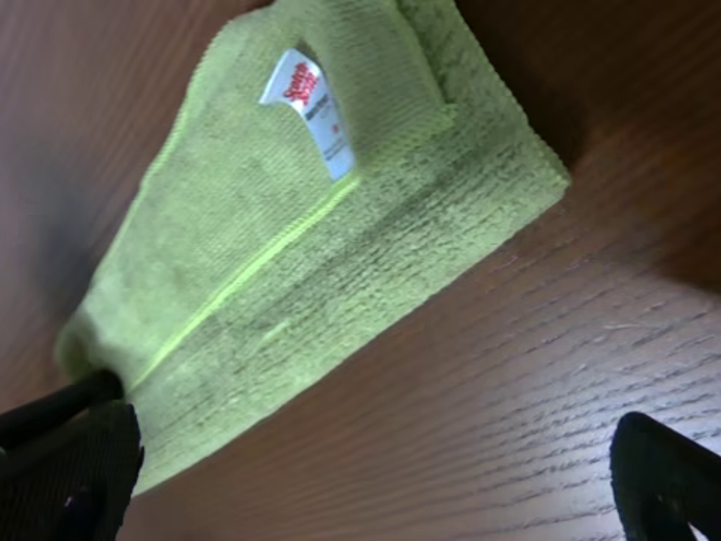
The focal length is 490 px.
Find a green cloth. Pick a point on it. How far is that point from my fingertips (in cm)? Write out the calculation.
Where the fingertips would meet: pixel (371, 447), depth ≈ 9.5 cm
Green cloth: pixel (272, 262), depth ≈ 18.3 cm
Forward = object depth - fingertip depth = 18.3 - 9.5 = 8.8 cm
Right of the fingertips ≈ -3.7 cm
Down from the fingertips ≈ -3.7 cm
Total distance = sqrt(forward^2 + right^2 + down^2) = sqrt(8.8^2 + (-3.7)^2 + (-3.7)^2) = 10.2 cm
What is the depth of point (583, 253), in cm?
13.6
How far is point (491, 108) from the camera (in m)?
0.13
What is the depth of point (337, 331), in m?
0.17
